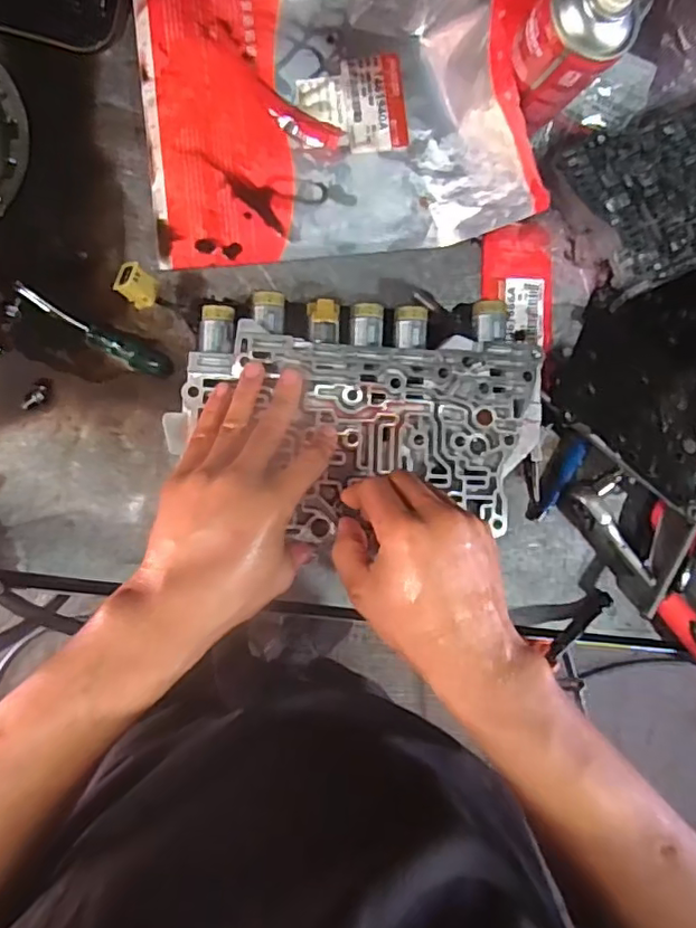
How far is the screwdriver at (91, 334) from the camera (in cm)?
51.2
